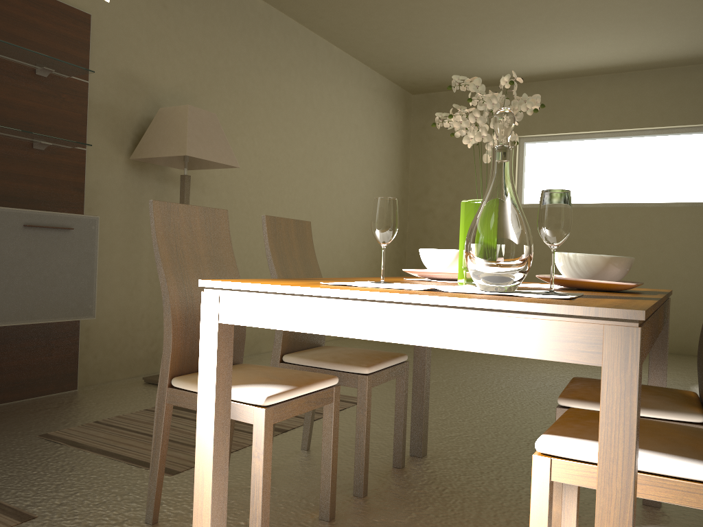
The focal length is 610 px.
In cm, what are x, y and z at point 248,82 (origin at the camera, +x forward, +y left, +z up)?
(499, 84, 148)

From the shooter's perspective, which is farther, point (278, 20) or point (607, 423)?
point (278, 20)

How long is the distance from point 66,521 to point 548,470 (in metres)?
1.49

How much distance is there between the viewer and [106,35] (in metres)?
3.79

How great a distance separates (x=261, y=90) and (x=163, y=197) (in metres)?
1.46

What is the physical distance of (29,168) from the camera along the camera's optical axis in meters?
3.34

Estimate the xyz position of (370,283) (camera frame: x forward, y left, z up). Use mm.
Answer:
(1643, -51, -53)

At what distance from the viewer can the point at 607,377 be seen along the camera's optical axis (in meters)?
1.05

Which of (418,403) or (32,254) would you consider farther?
(32,254)

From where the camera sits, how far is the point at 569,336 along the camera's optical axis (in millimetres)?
1083

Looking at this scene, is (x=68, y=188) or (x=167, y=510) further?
(x=68, y=188)

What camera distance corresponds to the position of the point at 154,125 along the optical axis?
12.8 ft

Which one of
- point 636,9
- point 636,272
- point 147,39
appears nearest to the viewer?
point 147,39

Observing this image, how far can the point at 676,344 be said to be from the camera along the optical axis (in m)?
6.32

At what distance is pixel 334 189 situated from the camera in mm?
6236

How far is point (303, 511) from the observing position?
2049 mm

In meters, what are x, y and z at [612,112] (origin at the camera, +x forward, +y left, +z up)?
(6.66, -2.85, 1.65)

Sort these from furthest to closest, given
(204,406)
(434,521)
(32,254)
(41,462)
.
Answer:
(32,254) > (41,462) > (434,521) > (204,406)

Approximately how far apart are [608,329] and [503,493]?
4.77ft

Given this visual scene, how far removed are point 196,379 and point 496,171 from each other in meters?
1.07

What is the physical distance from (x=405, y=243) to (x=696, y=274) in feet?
10.7

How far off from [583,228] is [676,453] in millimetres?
5890

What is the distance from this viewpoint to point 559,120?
6927 mm
